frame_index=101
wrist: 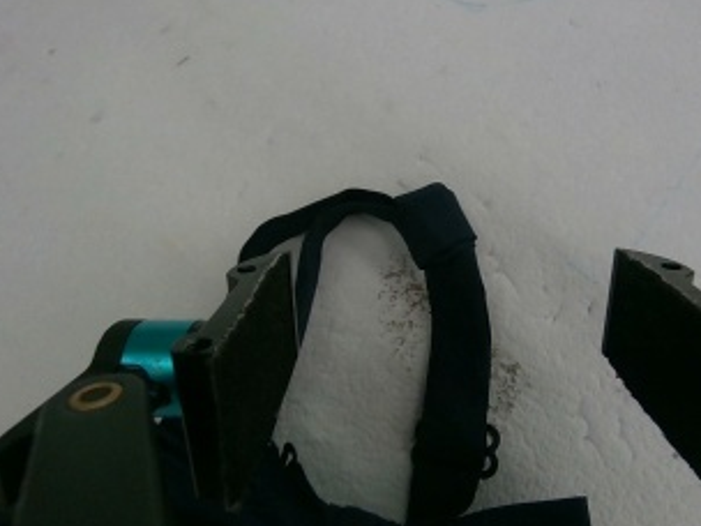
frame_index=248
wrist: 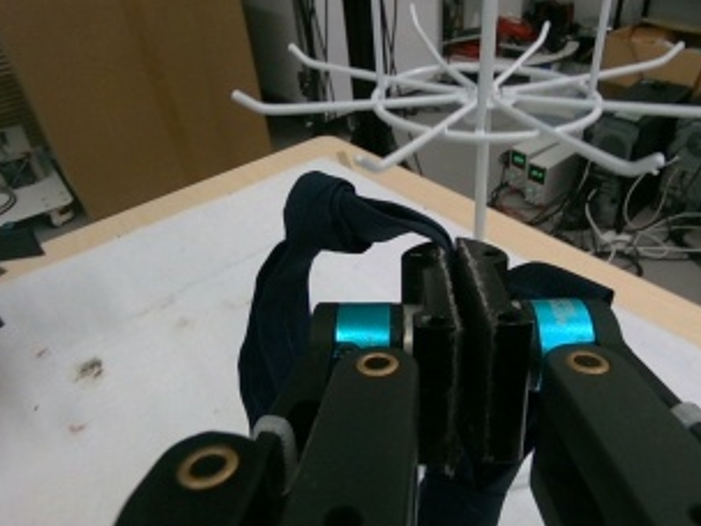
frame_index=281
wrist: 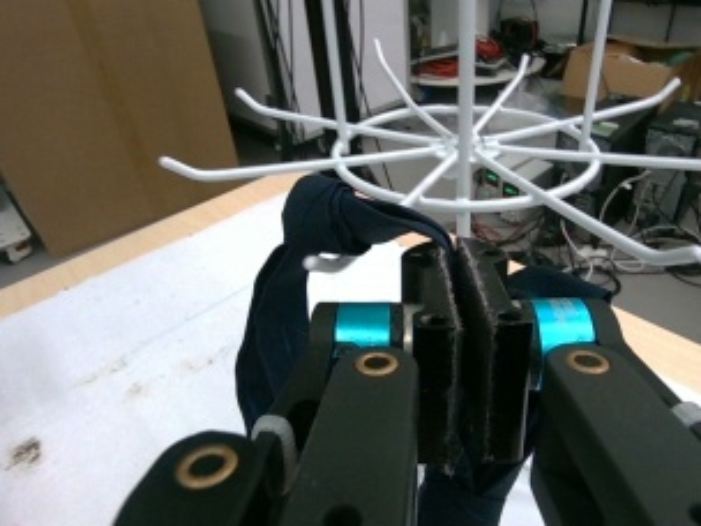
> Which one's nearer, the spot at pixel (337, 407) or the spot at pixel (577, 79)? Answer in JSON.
{"estimate": "spot at pixel (337, 407)"}
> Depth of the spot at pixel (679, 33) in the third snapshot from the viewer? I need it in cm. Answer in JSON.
{"estimate_cm": 251.1}
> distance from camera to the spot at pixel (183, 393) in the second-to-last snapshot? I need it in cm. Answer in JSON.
{"estimate_cm": 36.8}
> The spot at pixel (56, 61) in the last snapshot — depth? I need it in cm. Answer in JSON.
{"estimate_cm": 156.7}
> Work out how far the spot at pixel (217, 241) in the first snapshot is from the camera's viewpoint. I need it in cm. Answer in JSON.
{"estimate_cm": 15.3}
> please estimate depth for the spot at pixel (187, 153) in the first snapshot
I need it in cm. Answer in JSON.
{"estimate_cm": 16.2}
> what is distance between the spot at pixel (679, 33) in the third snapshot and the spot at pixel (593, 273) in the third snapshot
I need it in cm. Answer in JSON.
{"estimate_cm": 195.9}
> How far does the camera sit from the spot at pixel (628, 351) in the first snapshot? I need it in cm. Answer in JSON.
{"estimate_cm": 9.0}
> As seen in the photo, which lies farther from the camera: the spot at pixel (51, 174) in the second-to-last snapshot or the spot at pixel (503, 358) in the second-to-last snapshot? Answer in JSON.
{"estimate": "spot at pixel (51, 174) in the second-to-last snapshot"}
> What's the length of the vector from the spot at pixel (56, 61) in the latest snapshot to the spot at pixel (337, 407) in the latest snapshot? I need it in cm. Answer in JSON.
{"estimate_cm": 184.1}
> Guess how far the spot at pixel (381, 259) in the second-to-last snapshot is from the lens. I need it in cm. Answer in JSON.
{"estimate_cm": 46.5}
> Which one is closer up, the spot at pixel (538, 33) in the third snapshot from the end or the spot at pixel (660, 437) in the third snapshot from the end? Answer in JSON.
{"estimate": "spot at pixel (660, 437) in the third snapshot from the end"}
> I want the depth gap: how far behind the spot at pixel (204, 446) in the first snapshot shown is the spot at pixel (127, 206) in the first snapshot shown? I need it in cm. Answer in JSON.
{"estimate_cm": 8.9}
